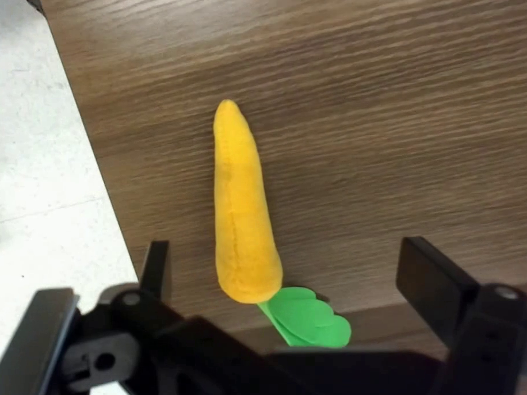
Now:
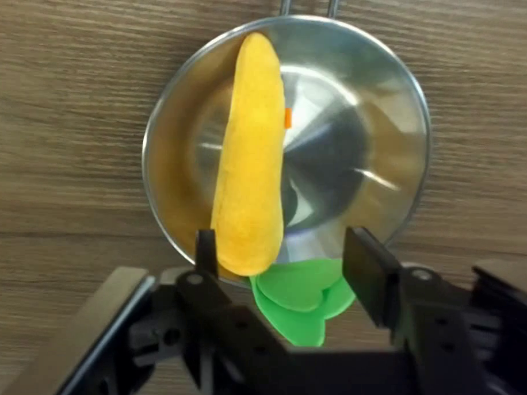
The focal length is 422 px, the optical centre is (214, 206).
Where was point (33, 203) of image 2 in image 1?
hidden
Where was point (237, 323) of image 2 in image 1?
on the gripper
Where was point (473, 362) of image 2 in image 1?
on the gripper
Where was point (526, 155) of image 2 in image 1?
out of view
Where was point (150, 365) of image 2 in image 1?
on the gripper
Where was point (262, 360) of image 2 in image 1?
on the gripper
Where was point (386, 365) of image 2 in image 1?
on the gripper
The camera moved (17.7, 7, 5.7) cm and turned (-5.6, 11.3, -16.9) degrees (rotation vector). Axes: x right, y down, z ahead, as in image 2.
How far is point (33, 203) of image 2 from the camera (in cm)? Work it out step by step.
Match in image 1: hidden, so can't triangulate
Depth by eye ≈ 24.2 cm
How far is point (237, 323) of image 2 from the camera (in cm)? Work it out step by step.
Match in image 1: it moves with the camera, so can't triangulate
Depth by eye ≈ 9.5 cm
